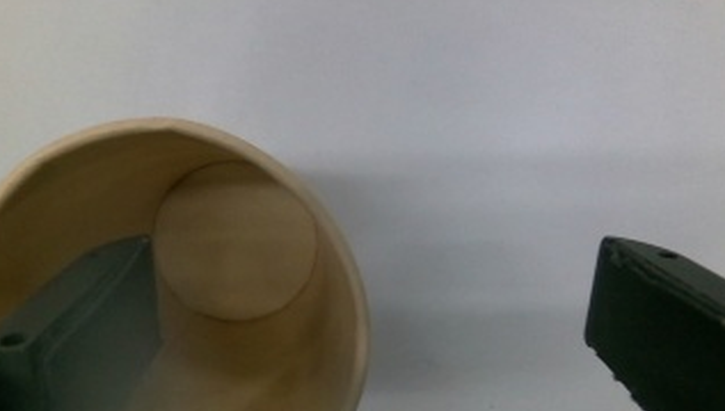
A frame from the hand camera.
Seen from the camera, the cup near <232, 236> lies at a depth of 0.162 m.
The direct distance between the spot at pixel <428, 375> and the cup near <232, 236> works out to 0.085 m.
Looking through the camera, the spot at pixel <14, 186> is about 0.079 m away.
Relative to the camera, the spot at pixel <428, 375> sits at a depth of 0.177 m.
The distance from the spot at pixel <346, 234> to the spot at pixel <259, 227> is 0.029 m.
